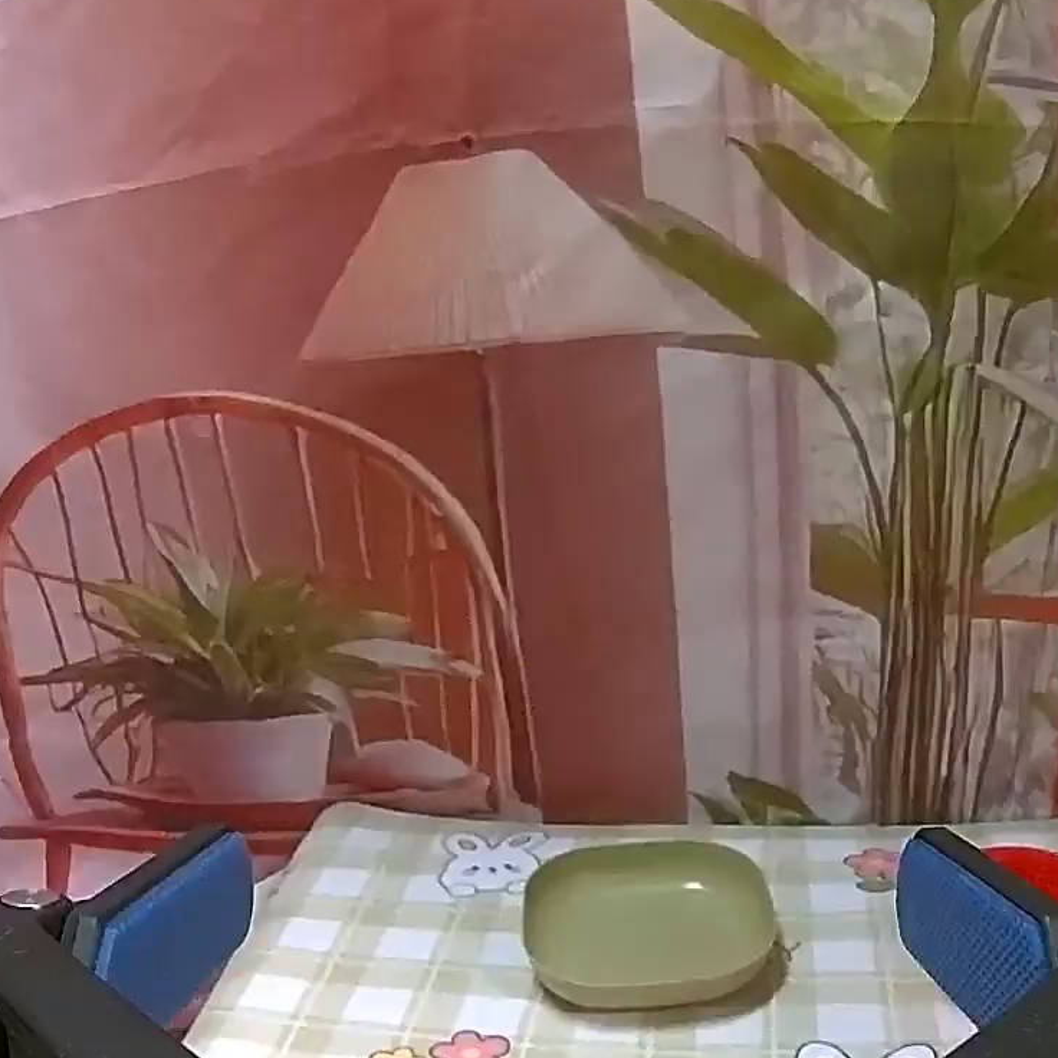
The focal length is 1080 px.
Prompt: teleop here, will the green dish fit between the pads at 110 mm open? Return JSON.
Response: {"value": false}

